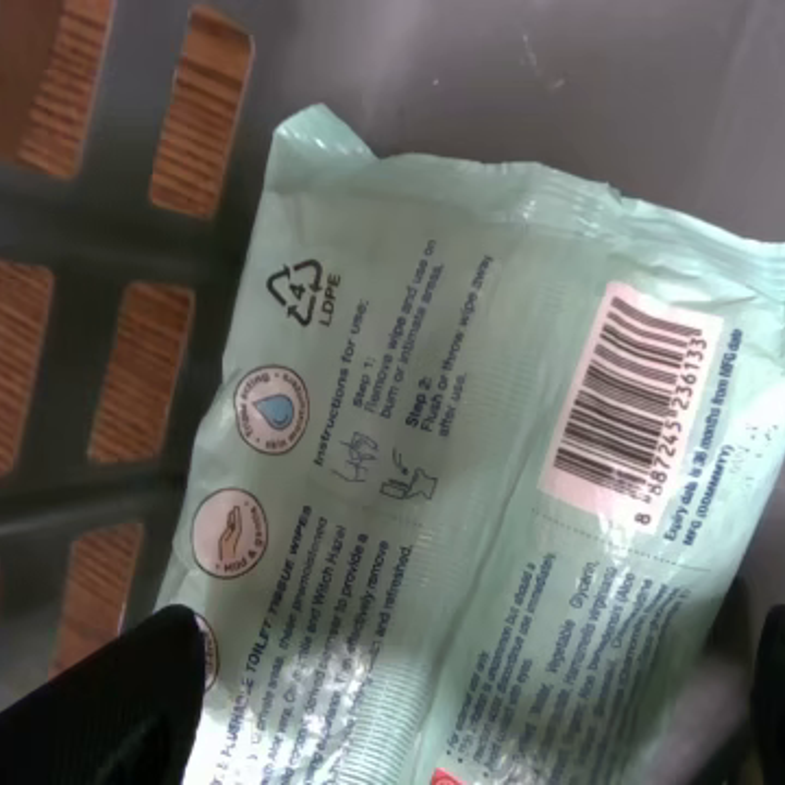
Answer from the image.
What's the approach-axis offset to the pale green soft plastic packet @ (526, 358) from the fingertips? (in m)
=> 0.012 meters.
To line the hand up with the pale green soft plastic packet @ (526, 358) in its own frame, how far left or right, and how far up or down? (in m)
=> Right: 0.008 meters, up: 0.037 meters.
